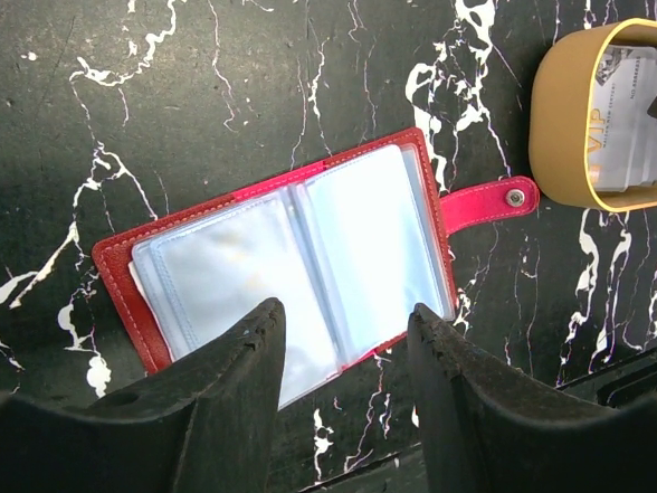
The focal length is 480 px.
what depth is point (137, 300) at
19.1 centimeters
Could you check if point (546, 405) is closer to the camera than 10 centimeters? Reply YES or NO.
YES
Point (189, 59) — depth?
18.8 centimeters
